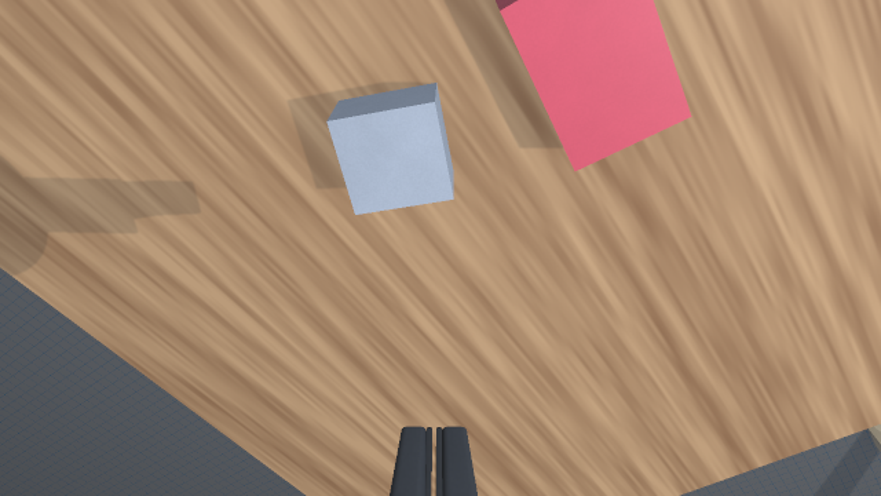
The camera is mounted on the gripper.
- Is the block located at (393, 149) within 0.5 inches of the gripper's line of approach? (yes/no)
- No.
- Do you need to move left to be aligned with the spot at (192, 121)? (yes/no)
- Yes.
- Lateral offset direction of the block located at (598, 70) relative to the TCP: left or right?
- Right.
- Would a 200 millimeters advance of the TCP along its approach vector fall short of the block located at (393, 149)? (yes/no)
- No.
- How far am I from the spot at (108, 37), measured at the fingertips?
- 18.6 centimeters.
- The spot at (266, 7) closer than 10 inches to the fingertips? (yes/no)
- Yes.
